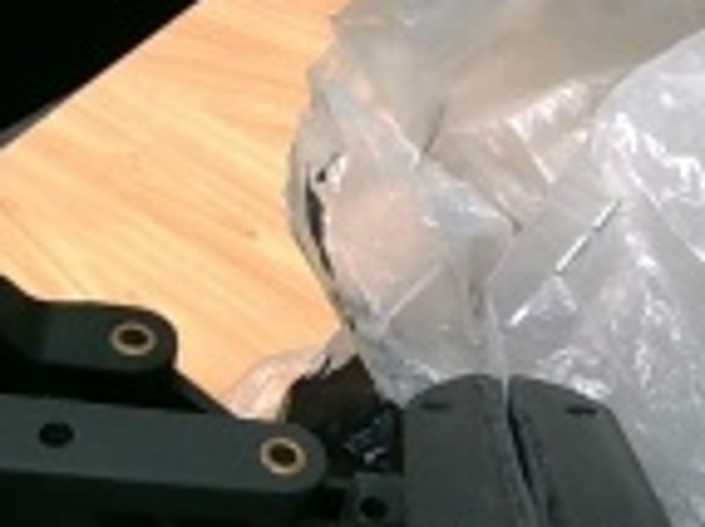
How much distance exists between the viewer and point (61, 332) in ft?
0.41

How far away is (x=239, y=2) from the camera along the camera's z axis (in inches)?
24.90

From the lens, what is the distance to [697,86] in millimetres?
127

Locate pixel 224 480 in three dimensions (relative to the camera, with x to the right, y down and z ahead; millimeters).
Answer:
(-11, 20, 96)

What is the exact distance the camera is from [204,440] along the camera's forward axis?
101 millimetres

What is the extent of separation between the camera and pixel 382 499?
9.4 cm

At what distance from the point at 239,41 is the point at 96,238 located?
0.484 feet

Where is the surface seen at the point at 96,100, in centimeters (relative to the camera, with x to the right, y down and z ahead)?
(-13.8, -8.6, 60.4)

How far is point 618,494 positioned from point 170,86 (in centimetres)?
53.5

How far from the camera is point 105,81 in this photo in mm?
614

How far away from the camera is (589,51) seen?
141mm

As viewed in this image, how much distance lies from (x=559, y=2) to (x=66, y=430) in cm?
8.4

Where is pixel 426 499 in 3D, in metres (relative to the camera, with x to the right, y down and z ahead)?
(0.006, 0.019, 0.085)

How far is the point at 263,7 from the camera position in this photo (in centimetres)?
62.4

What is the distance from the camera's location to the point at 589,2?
0.14m
